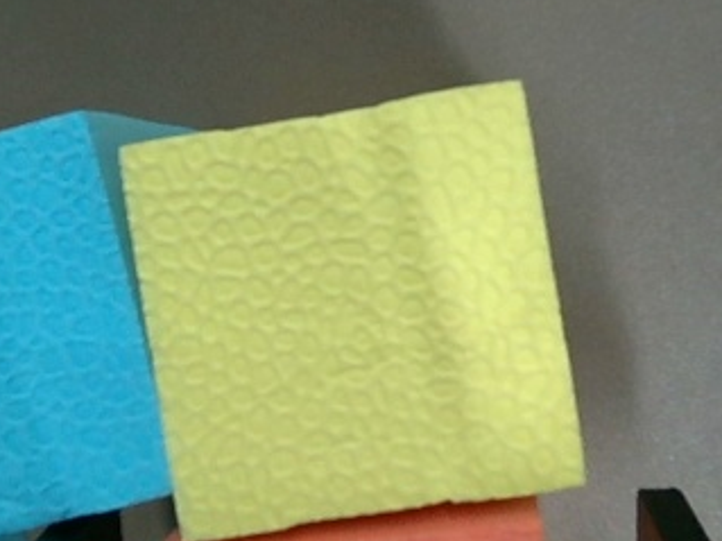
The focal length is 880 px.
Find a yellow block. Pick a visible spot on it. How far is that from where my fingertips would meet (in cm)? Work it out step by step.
Where the fingertips would meet: at (382, 503), depth ≈ 16.4 cm
Yellow block: at (351, 306), depth ≈ 12.5 cm
Forward = object depth − fingertip depth = 12.5 − 16.4 = -3.9 cm
Right of the fingertips ≈ -0.2 cm
Down from the fingertips ≈ -4.2 cm
Distance = √(forward² + right² + down²) = √((-3.9)² + (-0.2)² + (-4.2)²) = 5.7 cm
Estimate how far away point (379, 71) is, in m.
0.188
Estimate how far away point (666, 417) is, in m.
0.185
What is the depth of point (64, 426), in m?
0.125
